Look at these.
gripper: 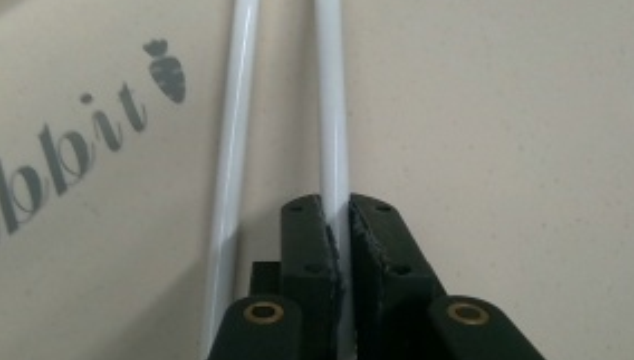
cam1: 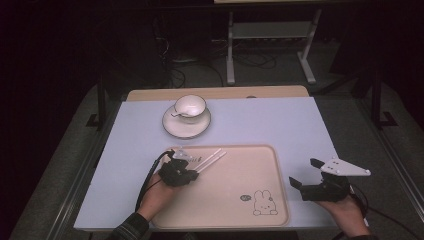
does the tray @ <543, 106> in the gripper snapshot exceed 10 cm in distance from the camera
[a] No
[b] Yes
b
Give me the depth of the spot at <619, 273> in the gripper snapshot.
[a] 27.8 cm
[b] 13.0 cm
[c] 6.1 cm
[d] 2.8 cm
b
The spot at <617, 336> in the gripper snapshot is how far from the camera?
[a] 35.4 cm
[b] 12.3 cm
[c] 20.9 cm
b
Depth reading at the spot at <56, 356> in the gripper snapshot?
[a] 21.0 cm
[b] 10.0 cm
b
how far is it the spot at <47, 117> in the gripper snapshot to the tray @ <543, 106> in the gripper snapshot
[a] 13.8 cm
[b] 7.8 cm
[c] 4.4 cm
a
